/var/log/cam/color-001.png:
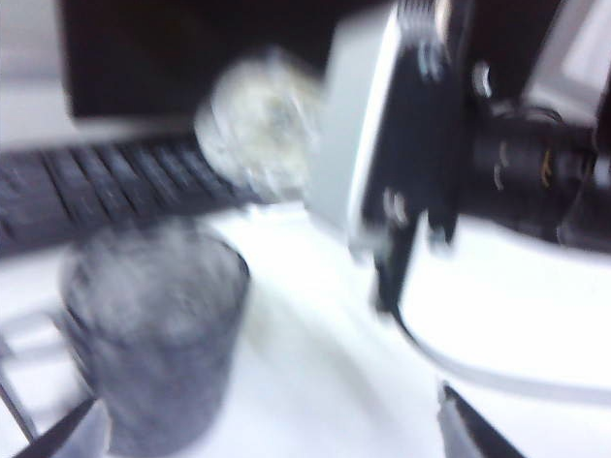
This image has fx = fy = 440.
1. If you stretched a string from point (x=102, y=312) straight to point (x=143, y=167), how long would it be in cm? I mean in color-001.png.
about 21.4 centimetres
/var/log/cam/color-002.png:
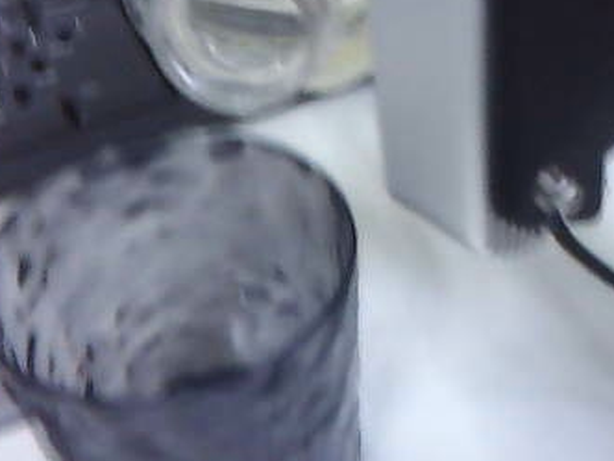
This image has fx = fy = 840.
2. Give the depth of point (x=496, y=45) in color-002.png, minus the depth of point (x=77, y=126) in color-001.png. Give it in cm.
-28.9 centimetres
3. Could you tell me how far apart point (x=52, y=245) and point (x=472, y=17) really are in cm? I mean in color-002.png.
about 12.8 centimetres
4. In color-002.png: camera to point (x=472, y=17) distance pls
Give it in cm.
about 11.2 centimetres
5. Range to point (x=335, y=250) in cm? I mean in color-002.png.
about 19.5 centimetres
